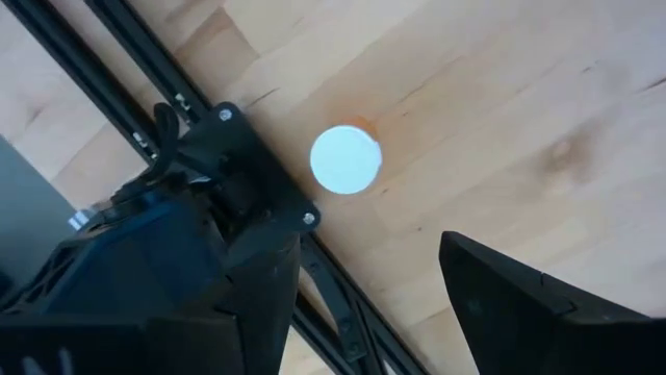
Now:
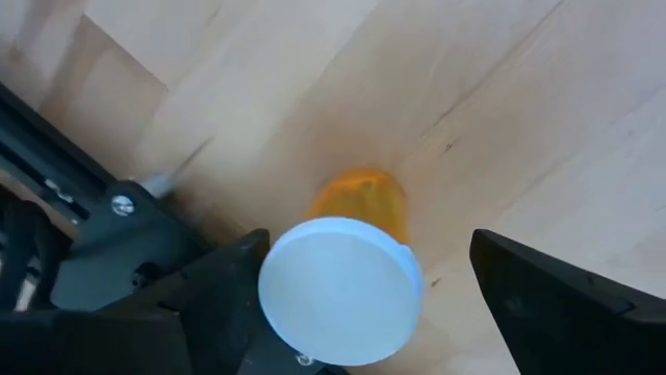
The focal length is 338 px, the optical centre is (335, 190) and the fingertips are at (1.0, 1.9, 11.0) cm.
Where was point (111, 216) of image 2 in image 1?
[215, 120]
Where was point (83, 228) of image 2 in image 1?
[196, 125]
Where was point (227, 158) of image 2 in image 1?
[281, 103]
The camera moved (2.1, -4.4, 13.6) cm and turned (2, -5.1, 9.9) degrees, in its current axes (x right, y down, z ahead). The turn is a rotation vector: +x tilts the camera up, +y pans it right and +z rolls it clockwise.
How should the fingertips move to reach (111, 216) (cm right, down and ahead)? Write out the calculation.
In image 1: (215, 120)
Lens distortion: small
With the camera's turn undone = (215, 120) rotated by (-2, 5.1, -9.9) degrees = (240, 152)
Parallax in x = 240 − 111 = 129 px
Pixels from centre = 240 − 335 = -95 px
Depth = (focal length × move right − pixels from centre × move ahead) ÷ parallax = (338 × 2.1 − (-95) × 13.6) ÷ 129 = (709.8 − (-1292)) ÷ 129 = 2001.8 ÷ 129 = 15.5 cm
Right of the camera = (x − centre x) × depth ÷ focal length = (111 − 335) × 15.5 ÷ 338 = -10.3 cm
Down from the camera = (y − centre y) × depth ÷ focal length = (216 − 190) × 15.5 ÷ 338 = 1.2 cm
From the fingertips = (right, down, depth) − fingertips = (-10.3, 1.2, 15.5) − (1.0, 1.9, 11.0) = (-11.3, -0.7, 4.5) cm
If I closed now, would that point be between the fingertips? no
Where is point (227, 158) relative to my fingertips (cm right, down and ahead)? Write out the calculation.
In image 1: (281, 103)
Lens distortion: small
With the camera's turn undone = (281, 103) rotated by (-2, 5.1, -9.9) degrees = (299, 124)
Parallax in x = 299 − 227 = 72 px
Pixels from centre = 299 − 335 = -36 px
Depth = (focal length × move right − pixels from centre × move ahead) ÷ parallax = (338 × 2.1 − (-36) × 13.6) ÷ 72 = (709.8 − (-489.6)) ÷ 72 = 1199.4 ÷ 72 = 16.7 cm
Right of the camera = (x − centre x) × depth ÷ focal length = (227 − 335) × 16.7 ÷ 338 = -5.3 cm
Down from the camera = (y − centre y) × depth ÷ focal length = (158 − 190) × 16.7 ÷ 338 = -1.6 cm
From the fingertips = (right, down, depth) − fingertips = (-5.3, -1.6, 16.7) − (1.0, 1.9, 11.0) = (-6.3, -3.5, 5.7) cm
If I closed now, would that point be between the fingertips? no
